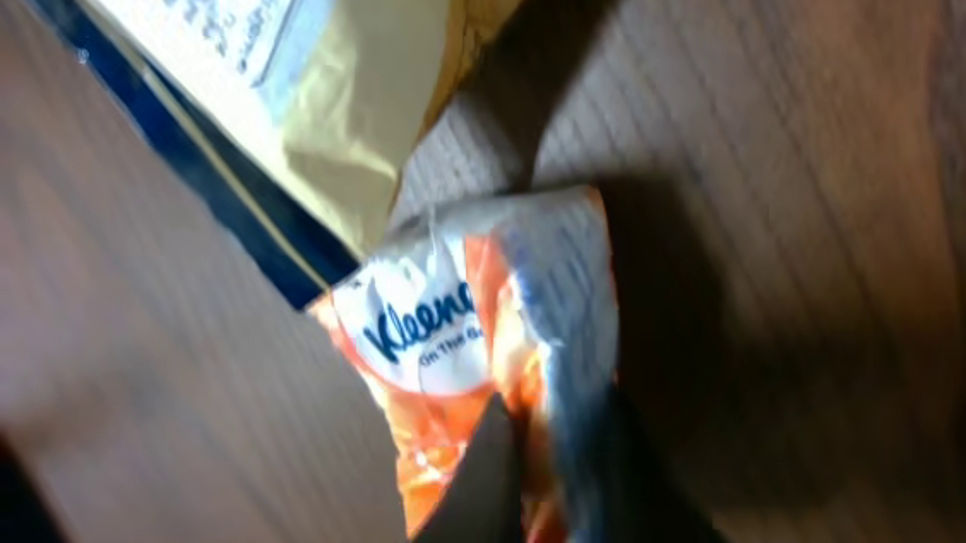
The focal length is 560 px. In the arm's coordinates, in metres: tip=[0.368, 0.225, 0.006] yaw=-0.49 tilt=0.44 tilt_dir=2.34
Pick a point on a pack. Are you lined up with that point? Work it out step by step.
Pack: at (449, 346)
Where the gripper would land: (577, 386)
Error right in the picture ≈ -0.015 m
Error up in the picture ≈ 0.017 m
Picture right, in the arm's axes = (cos(yaw), sin(yaw)) = (cos(-0.49), sin(-0.49)) = (0.882, -0.471)
Picture up, in the arm's axes = (-sin(yaw), cos(yaw)) = (0.471, 0.882)
Move = error right * picture right + error up * picture up = -0.015 * (0.882, -0.471) + 0.017 * (0.471, 0.882) = (-0.005, 0.022) m
Goal = tip + move = (0.368, 0.225) + (-0.005, 0.022) = (0.363, 0.247) m
Distance to move = sqrt((-0.005)^2 + 0.022^2) = 0.023 m
Lined up (within 0.02 m)? 0.023 >= 0.02, so no
